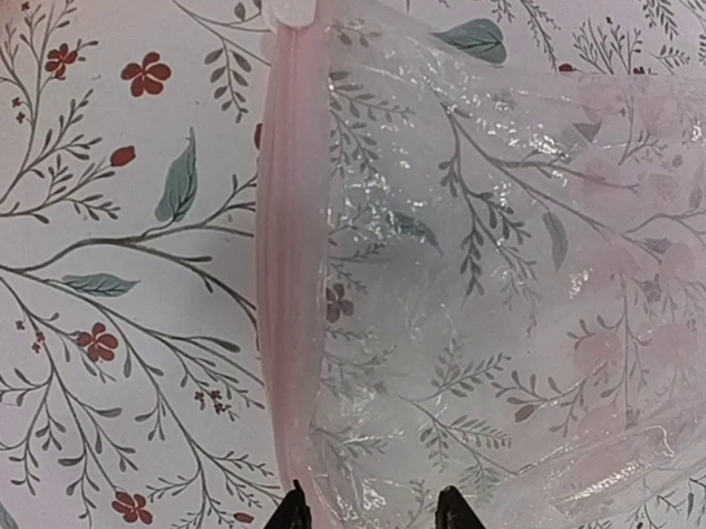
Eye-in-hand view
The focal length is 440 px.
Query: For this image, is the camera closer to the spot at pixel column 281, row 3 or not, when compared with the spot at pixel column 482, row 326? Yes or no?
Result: yes
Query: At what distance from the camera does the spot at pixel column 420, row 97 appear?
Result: 152 mm
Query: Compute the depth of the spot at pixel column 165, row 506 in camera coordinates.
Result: 152 mm
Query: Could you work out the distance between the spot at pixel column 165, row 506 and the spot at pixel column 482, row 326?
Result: 150 mm
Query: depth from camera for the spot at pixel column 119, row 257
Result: 138 mm
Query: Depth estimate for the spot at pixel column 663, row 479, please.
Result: 217 mm
